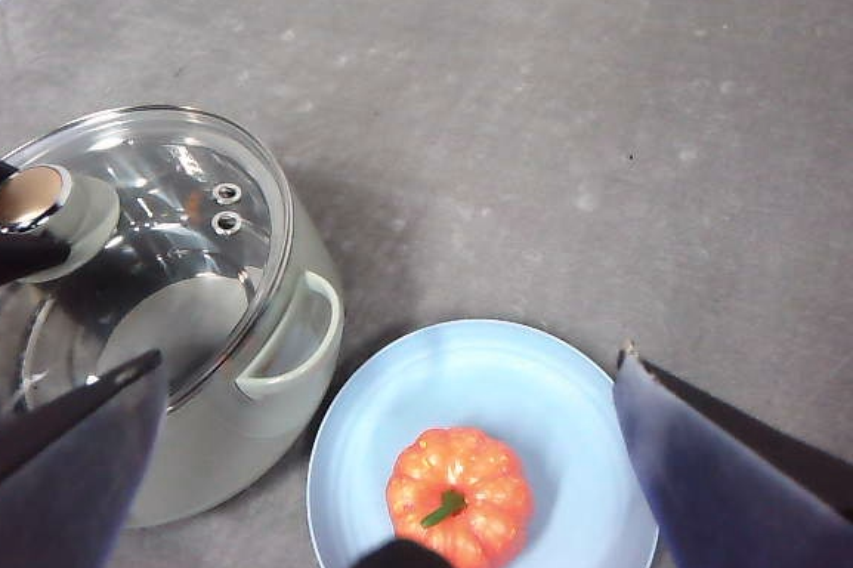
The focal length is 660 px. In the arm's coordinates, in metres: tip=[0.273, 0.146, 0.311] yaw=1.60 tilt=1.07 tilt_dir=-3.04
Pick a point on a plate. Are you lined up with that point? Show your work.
Plate: pixel (543, 404)
Spot straight below the gripper: below the image
Gap right in the image ≈ 0.060 m
Gap up in the image ≈ 0.125 m
Image right, in the arm's axes = (cos(yaw), sin(yaw)) = (cos(1.60), sin(1.60)) = (-0.029, 1.000)
Image up, in the arm's axes = (-sin(yaw), cos(yaw)) = (-1.000, -0.029)
Move = gap right × image right + gap up × image up = 0.060 × (-0.029, 1.000) + 0.125 × (-1.000, -0.029) = (-0.127, 0.056) m
Target = tip + move = (0.273, 0.146) + (-0.127, 0.056) = (0.146, 0.202) m
Distance to move = √((-0.127)² + 0.056²) = 0.139 m
Lined up (within 0.02 m)? 0.139 ≥ 0.02, so no
